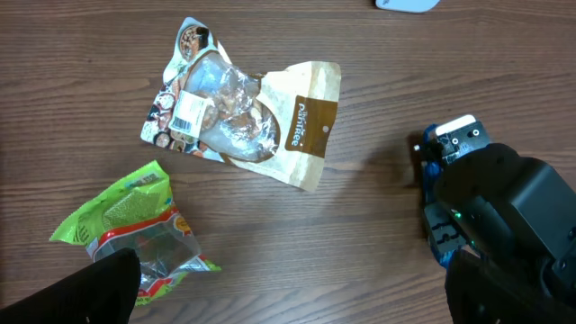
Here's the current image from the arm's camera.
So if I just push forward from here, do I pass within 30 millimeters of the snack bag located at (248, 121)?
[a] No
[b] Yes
[a]
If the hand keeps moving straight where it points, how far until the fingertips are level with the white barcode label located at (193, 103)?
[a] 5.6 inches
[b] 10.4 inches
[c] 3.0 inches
[b]
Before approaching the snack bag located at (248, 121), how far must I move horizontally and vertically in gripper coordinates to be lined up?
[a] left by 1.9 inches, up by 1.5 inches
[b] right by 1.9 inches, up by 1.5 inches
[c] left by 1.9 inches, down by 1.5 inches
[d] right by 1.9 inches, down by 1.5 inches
[c]
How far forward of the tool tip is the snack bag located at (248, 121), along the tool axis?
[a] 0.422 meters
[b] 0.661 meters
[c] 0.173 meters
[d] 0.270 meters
[d]
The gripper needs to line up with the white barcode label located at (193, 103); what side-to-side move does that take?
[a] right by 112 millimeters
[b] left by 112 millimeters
[b]
